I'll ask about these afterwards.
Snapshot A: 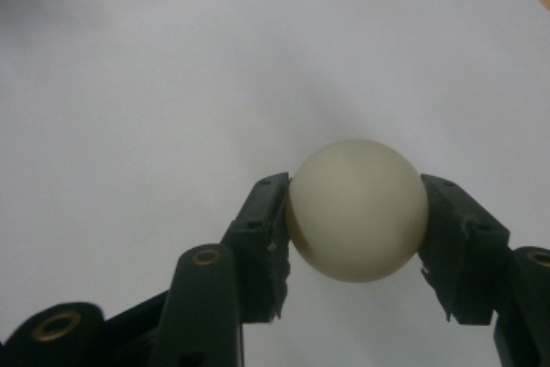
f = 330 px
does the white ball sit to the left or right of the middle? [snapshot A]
right
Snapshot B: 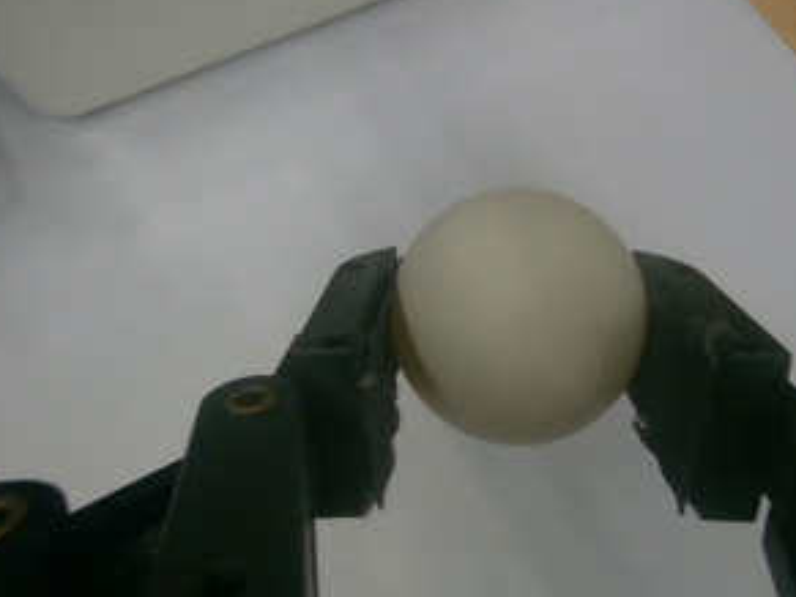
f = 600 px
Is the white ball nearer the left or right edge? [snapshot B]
right
